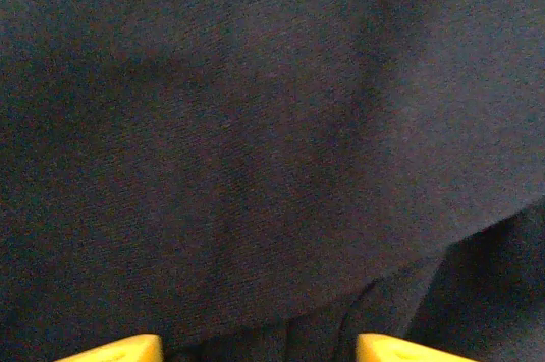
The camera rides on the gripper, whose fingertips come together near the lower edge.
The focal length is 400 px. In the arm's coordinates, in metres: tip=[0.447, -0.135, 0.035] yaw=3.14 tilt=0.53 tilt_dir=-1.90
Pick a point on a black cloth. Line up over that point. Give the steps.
Black cloth: pixel (142, 111)
Spot straight below the gripper: (258, 355)
Gap right in the picture ≈ -0.025 m
Gap up in the picture ≈ 0.054 m
Picture right, in the arm's axes = (cos(yaw), sin(yaw)) = (cos(3.14), sin(3.14)) = (-1.000, 0.002)
Picture up, in the arm's axes = (-sin(yaw), cos(yaw)) = (-0.002, -1.000)
Move = gap right · picture right + gap up · picture up = -0.025 · (-1.000, 0.002) + 0.054 · (-0.002, -1.000) = (0.025, -0.054) m
New position = tip + move = (0.447, -0.135) + (0.025, -0.054) = (0.472, -0.189) m
Length of the move = √(0.025² + (-0.054)²) = 0.060 m
Lined up before moving (within 0.02 m)? 0.060 ≥ 0.02, so no
